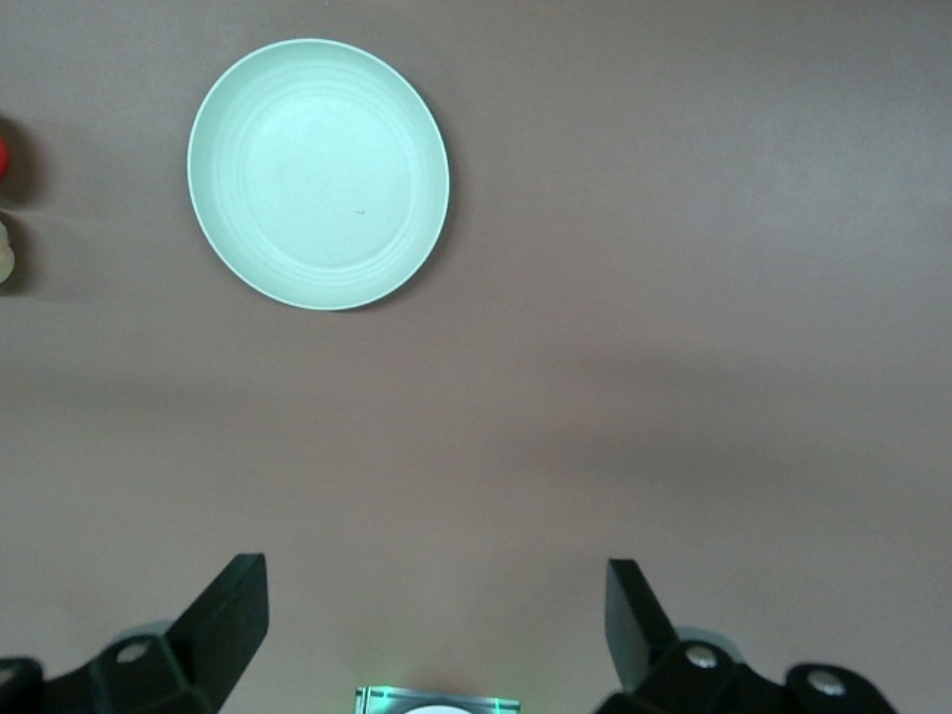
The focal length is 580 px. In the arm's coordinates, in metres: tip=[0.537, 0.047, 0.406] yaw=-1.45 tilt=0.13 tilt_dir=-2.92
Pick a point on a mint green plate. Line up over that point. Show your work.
Mint green plate: at (319, 170)
Spot straight below the gripper: (458, 321)
Error right in the picture ≈ -0.123 m
Error up in the picture ≈ 0.140 m
Picture right, in the arm's axes = (cos(yaw), sin(yaw)) = (cos(-1.45), sin(-1.45)) = (0.121, -0.993)
Picture up, in the arm's axes = (-sin(yaw), cos(yaw)) = (0.993, 0.121)
Move = error right · picture right + error up · picture up = -0.123 · (0.121, -0.993) + 0.140 · (0.993, 0.121) = (0.124, 0.139) m
Target = tip + move = (0.537, 0.047) + (0.124, 0.139) = (0.661, 0.186) m
Length of the move = √(0.124² + 0.139²) = 0.186 m
Already lined up (within 0.02 m)? 0.186 ≥ 0.02, so no
